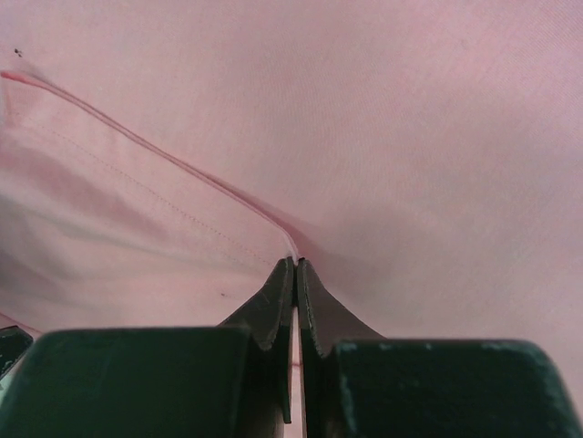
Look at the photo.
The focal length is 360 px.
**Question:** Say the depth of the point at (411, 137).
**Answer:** Estimated at 0.137 meters.

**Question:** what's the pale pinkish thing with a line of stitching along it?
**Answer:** a piece of fabric

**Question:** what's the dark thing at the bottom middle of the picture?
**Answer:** the gripper's jaws

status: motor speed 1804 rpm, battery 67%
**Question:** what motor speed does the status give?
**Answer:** 1804 rpm

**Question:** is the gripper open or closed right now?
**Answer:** closed, or very nearly

